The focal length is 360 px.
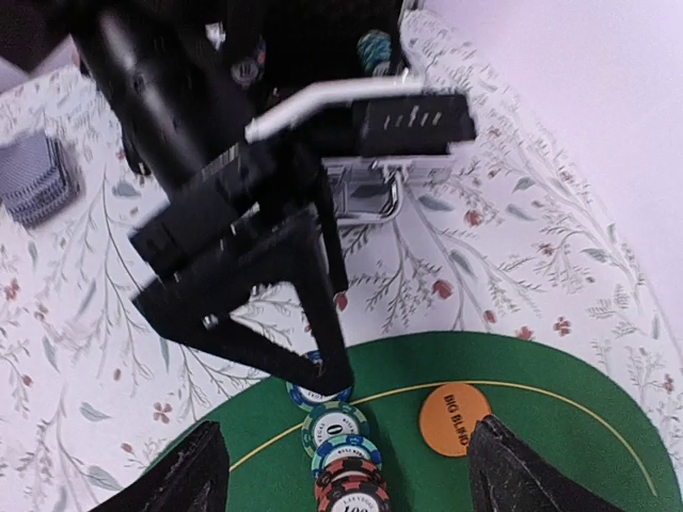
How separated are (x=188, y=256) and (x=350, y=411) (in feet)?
0.440

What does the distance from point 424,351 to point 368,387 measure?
4.5 centimetres

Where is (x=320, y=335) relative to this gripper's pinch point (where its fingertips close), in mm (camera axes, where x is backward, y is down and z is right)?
(-35, -23, -9)

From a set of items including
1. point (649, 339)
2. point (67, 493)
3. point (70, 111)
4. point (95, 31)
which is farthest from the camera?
point (70, 111)

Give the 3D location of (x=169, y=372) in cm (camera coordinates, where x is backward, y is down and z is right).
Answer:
(-20.8, 7.7, -11.2)

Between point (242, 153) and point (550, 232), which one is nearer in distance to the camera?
point (242, 153)

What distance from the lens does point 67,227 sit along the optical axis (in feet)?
0.819

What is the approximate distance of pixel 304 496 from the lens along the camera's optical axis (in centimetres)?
18.0

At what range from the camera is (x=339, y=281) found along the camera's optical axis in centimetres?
23.2

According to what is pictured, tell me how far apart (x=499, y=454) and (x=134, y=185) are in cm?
31.6

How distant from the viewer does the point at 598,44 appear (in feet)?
0.857

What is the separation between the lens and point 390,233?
0.275 metres

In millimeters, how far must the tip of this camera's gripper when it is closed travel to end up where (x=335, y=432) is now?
112

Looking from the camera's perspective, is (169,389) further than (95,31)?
Yes

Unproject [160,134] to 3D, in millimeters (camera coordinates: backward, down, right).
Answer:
(-127, -47, -73)

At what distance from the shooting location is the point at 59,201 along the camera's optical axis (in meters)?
0.248

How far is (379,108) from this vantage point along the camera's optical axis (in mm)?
135

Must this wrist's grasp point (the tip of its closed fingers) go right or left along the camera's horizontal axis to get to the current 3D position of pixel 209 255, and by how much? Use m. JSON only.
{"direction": "left", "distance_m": 0.043}

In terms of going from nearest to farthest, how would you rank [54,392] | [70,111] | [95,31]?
[95,31] < [54,392] < [70,111]

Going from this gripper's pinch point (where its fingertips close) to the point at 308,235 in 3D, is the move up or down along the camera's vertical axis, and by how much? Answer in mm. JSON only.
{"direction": "up", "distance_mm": 58}

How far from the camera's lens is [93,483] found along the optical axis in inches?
6.45

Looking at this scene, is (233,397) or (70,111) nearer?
(233,397)

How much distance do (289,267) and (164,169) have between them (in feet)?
0.237

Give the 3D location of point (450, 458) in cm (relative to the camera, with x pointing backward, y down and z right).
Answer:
(-19.7, 12.8, 6.8)

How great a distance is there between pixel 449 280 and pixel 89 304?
27.0 centimetres

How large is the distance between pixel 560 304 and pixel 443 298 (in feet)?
0.349

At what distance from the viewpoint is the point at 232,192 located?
0.115 meters
